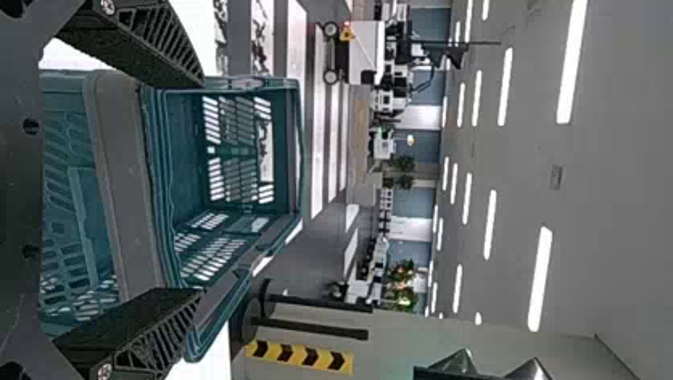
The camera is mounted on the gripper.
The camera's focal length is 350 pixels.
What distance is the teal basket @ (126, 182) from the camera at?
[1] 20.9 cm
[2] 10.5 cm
1
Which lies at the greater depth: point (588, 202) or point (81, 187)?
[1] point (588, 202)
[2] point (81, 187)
1
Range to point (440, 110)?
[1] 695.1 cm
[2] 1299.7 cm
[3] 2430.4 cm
2
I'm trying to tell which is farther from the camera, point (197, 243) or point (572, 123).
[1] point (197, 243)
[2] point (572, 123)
2
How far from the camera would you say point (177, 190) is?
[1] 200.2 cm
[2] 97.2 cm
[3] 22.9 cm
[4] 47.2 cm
4
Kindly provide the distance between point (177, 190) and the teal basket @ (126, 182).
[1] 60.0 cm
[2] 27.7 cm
2
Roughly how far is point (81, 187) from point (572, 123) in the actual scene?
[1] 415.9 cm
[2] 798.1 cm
1
